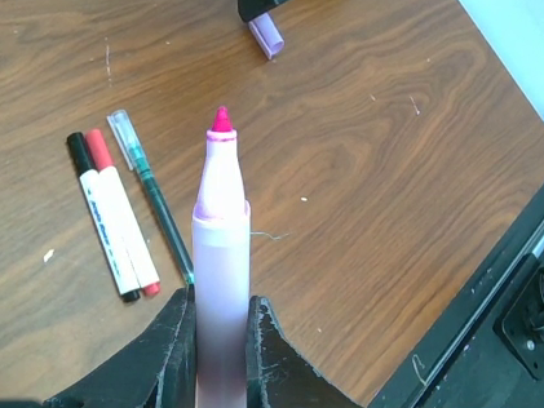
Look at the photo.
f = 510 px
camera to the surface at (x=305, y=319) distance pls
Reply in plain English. About 0.394m.
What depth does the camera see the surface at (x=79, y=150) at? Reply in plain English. Around 0.341m.
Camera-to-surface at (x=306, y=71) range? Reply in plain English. Around 0.498m.
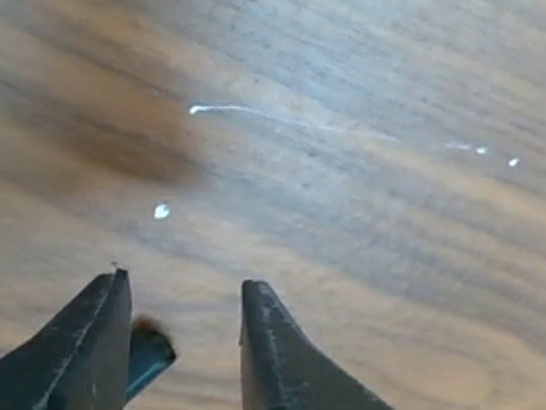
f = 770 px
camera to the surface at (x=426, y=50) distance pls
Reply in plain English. About 0.171m.
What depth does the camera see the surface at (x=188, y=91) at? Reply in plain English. Around 0.164m.
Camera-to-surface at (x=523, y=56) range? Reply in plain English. Around 0.177m.
